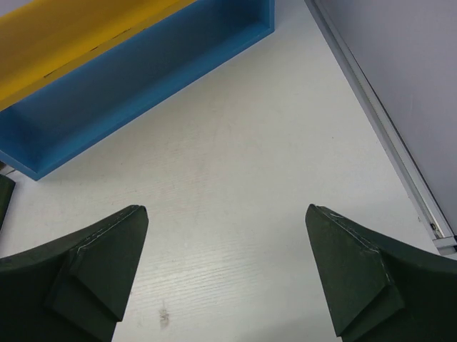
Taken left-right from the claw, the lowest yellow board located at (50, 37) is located 23 centimeters left.
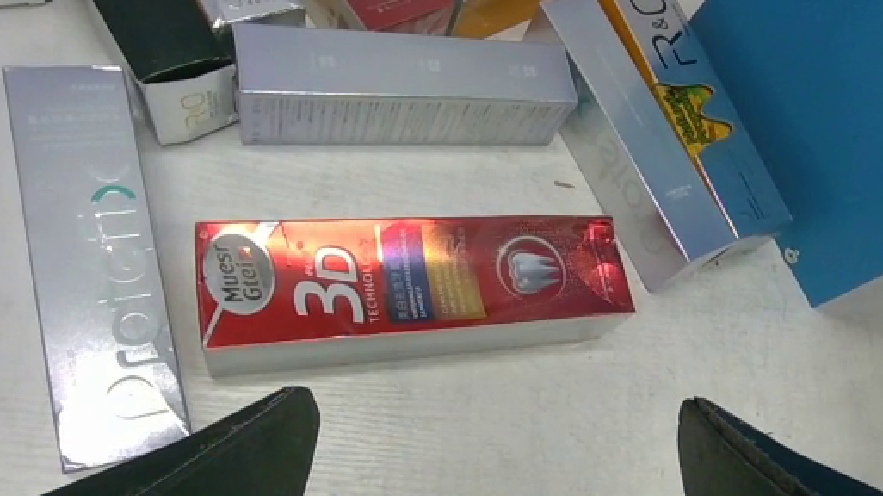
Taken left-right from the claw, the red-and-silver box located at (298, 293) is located 9 centimeters left.
